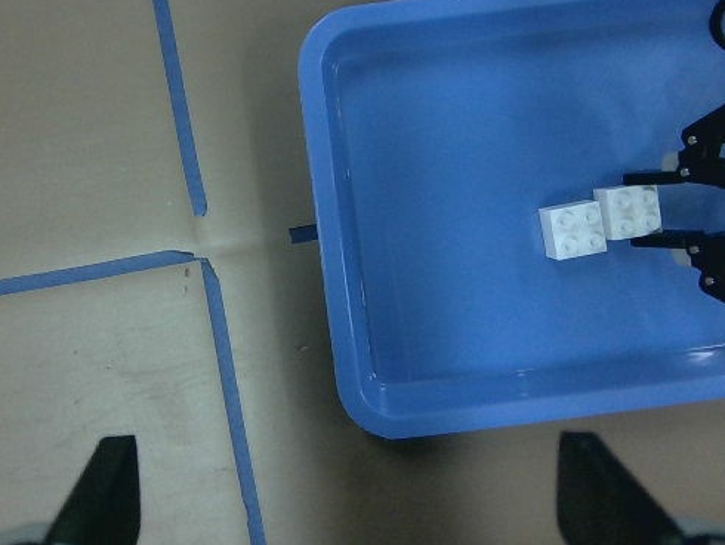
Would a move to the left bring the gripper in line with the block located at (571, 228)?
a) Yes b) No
b)
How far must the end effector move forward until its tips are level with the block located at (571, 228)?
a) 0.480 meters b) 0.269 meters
b)
